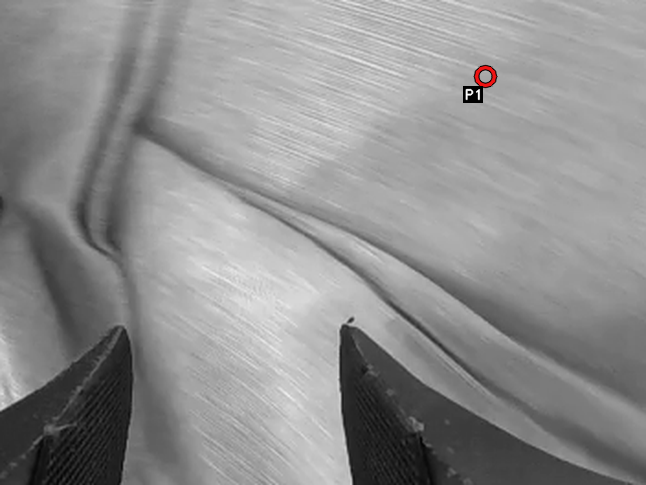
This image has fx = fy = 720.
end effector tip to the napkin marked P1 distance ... 7.6 cm
